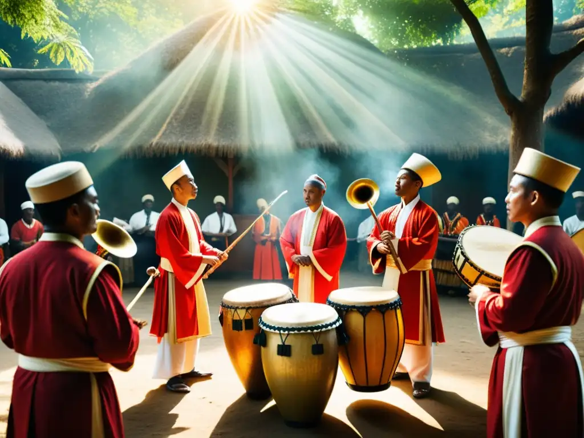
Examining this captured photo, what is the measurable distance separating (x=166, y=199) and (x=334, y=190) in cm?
466

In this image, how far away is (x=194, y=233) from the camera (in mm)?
4859

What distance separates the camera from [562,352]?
8.16 ft

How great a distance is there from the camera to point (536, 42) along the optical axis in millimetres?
6383

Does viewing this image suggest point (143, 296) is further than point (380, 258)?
Yes

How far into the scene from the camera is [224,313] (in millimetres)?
4336

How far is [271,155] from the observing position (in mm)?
12742

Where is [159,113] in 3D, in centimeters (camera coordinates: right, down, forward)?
(-339, -270, 1232)

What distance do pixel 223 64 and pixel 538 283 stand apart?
1272cm

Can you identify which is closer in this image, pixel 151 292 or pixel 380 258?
pixel 380 258

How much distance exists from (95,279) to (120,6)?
26977 mm

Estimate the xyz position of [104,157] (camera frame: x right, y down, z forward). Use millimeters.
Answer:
(-4759, -1557, 12180)

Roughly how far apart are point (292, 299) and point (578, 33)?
13892 millimetres

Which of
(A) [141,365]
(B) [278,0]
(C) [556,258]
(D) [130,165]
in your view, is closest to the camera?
(C) [556,258]

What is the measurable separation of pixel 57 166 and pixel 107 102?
12.0 meters

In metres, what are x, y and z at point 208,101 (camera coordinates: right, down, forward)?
(-2.20, -3.09, 12.65)

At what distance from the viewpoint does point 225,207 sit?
40.7ft

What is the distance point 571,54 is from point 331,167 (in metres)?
7.66

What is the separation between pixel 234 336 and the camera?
168 inches

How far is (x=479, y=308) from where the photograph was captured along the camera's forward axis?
270 cm

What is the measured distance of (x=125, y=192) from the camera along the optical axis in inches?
507

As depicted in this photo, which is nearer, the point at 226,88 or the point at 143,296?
the point at 143,296

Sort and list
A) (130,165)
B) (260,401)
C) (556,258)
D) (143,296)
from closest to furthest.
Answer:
(556,258) → (260,401) → (143,296) → (130,165)
